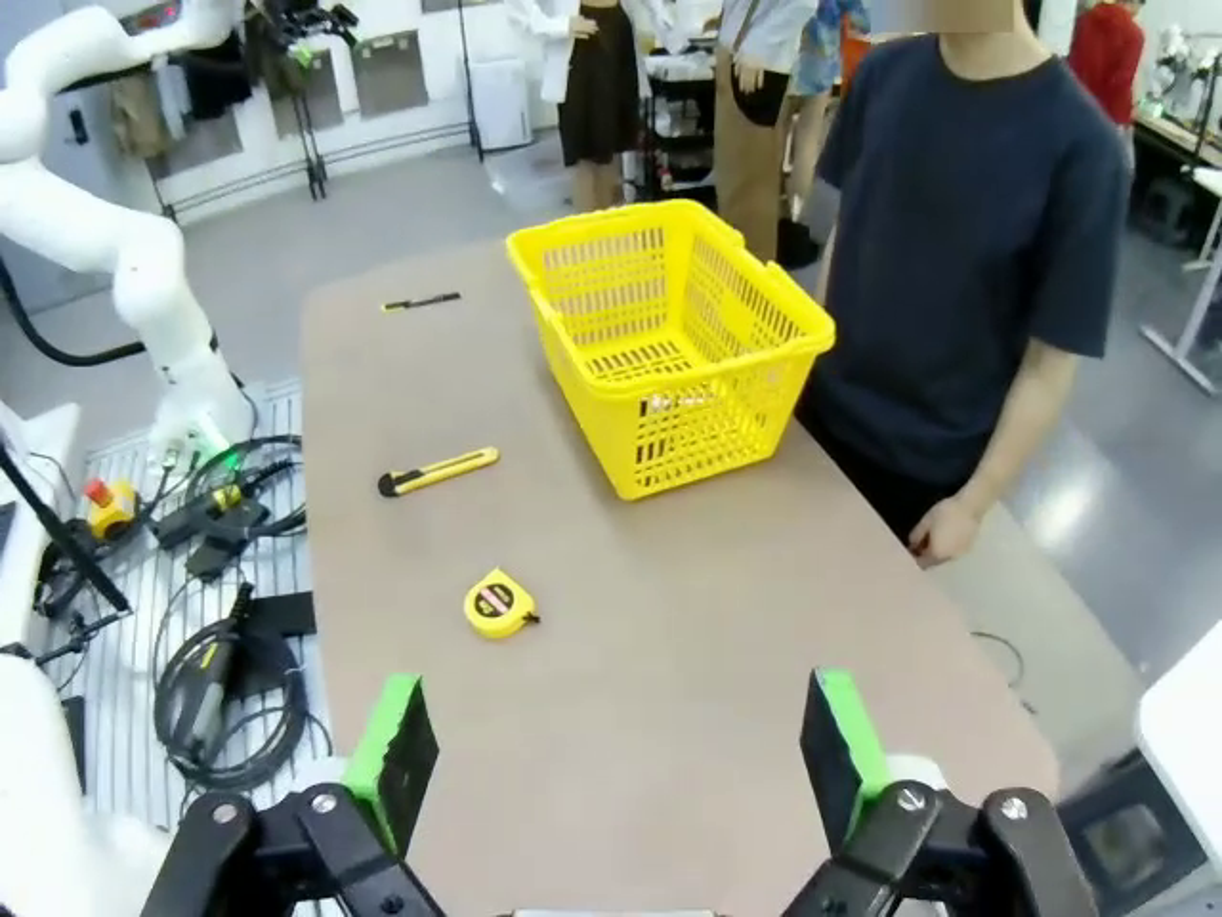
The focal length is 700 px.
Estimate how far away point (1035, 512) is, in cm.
186.7
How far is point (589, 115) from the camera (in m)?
2.169
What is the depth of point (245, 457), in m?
1.031
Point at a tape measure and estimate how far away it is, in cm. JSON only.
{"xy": [499, 606], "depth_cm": 63.6}
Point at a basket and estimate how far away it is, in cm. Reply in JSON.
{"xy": [680, 344], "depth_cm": 93.6}
